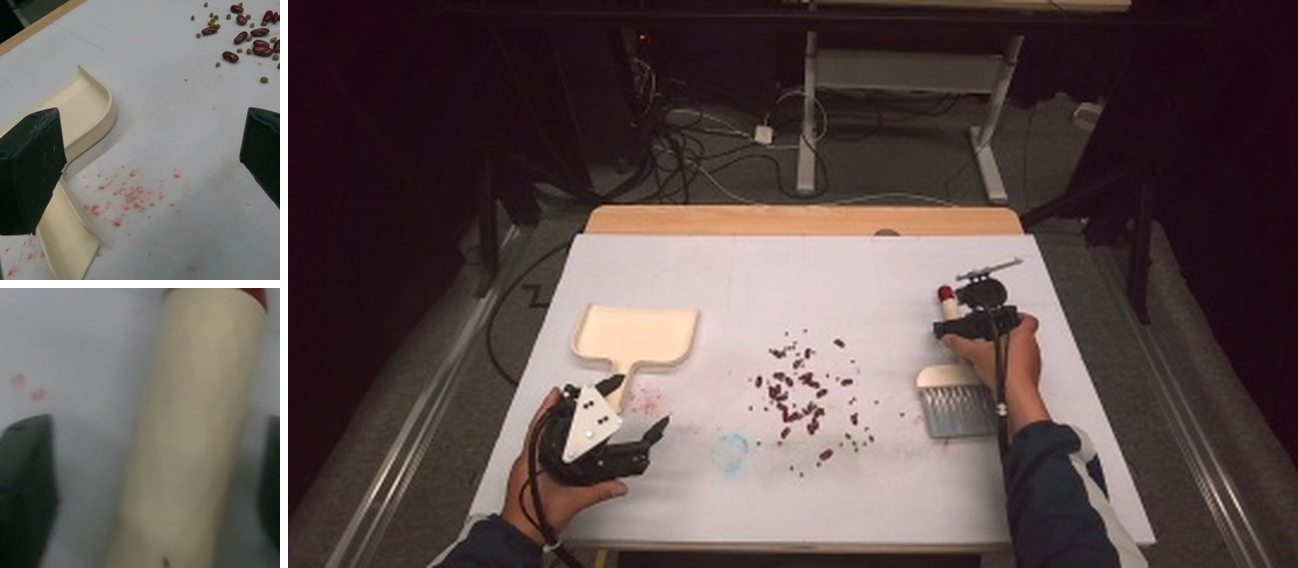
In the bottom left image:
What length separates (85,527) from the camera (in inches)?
4.24

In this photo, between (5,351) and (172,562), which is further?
(5,351)

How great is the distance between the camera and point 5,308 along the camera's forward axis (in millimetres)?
122

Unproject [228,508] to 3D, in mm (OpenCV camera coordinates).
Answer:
(21, 19, 111)

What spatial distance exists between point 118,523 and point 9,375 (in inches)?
1.89

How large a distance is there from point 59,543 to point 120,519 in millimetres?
20

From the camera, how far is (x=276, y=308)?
126 mm

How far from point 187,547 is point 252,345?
4.6 cm

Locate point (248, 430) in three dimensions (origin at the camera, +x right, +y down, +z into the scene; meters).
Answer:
(0.026, 0.001, 0.116)

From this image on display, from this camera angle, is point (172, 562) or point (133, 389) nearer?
point (172, 562)

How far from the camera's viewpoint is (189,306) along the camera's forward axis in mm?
104

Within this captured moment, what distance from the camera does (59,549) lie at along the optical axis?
0.11 meters

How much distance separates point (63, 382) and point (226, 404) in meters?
0.04

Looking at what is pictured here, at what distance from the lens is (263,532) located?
0.11 metres

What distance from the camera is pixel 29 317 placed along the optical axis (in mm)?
122

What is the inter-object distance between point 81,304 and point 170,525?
6.3cm

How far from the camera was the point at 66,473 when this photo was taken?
11.1 cm

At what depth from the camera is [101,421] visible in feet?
0.38

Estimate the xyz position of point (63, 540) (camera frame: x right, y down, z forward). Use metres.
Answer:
(-0.017, 0.026, 0.107)

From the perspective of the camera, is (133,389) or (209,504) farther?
(133,389)
